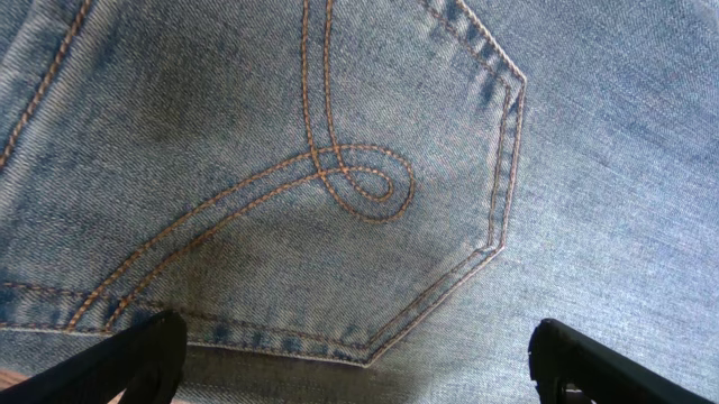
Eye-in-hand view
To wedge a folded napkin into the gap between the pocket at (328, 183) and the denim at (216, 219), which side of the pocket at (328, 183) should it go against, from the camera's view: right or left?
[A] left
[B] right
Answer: A
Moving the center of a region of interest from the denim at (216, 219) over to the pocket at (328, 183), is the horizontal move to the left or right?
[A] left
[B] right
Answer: B
